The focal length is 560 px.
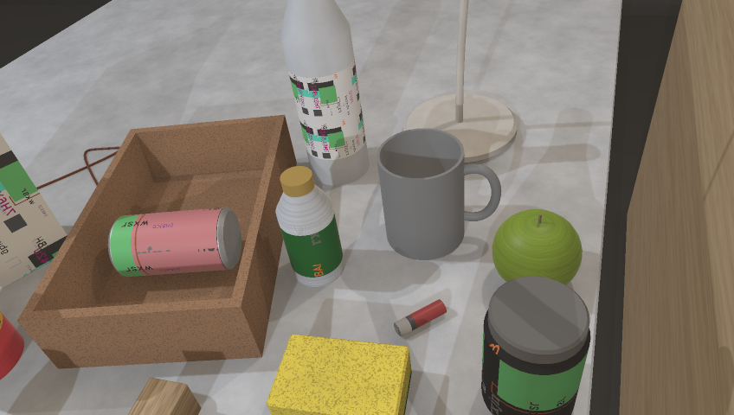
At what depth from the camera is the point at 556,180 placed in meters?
0.656

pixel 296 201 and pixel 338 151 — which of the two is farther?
pixel 338 151

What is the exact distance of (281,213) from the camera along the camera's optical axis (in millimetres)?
525

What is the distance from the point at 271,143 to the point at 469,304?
0.953 feet

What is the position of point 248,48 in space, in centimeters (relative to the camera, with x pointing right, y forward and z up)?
(-21.8, 102.9, 29.3)

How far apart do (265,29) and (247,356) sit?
0.752 meters

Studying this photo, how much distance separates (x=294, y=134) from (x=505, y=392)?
0.498m

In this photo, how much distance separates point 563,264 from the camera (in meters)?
0.489

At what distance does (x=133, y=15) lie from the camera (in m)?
1.227

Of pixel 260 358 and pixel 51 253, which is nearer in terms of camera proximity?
pixel 260 358

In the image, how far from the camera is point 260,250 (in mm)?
538

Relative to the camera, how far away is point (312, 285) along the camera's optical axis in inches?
22.61

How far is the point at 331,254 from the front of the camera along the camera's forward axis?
55.6 cm

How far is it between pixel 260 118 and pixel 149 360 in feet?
1.028

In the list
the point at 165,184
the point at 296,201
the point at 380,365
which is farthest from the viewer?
the point at 165,184

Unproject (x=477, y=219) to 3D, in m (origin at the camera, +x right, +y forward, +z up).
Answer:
(0.115, 0.584, -0.012)

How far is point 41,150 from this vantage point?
2.768 feet

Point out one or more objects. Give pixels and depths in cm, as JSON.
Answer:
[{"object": "bottle", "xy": [309, 229], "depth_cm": 52.2}, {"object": "mug", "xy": [428, 201], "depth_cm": 53.1}, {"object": "jar", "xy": [534, 347], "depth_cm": 36.7}]
